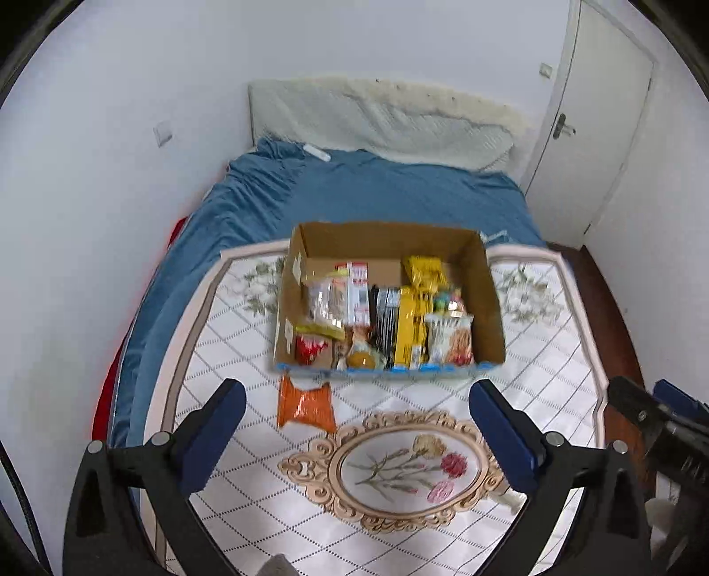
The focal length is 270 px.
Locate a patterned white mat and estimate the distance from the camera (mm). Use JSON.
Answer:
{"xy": [399, 443], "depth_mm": 385}

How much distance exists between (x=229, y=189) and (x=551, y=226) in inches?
83.46

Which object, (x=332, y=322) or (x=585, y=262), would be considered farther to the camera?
(x=585, y=262)

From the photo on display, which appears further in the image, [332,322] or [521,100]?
[521,100]

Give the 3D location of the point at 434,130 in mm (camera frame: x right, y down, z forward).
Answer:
(413, -880, 1230)

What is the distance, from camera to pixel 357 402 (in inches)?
16.80

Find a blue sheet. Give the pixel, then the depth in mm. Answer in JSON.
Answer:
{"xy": [355, 191], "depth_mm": 1124}

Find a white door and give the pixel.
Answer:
(590, 133)

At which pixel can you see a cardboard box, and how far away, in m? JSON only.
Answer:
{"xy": [390, 242], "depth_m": 0.505}

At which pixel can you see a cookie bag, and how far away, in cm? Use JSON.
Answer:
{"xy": [448, 339], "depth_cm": 41.4}

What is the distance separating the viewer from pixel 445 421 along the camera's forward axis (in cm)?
39.8

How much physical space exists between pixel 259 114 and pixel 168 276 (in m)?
1.059

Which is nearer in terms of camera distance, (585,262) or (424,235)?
(424,235)

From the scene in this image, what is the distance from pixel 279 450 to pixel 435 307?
35.7 cm

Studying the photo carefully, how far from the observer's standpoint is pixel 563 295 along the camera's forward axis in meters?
0.491

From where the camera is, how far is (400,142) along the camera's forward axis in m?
1.309

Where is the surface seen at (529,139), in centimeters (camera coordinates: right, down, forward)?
(103.6, -92.6, 119.5)

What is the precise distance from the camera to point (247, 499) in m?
0.279

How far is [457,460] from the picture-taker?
35.8 cm

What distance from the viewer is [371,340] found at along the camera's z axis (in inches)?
18.38

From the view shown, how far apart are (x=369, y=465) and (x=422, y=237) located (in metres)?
0.408

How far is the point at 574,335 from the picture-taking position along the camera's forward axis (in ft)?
1.423
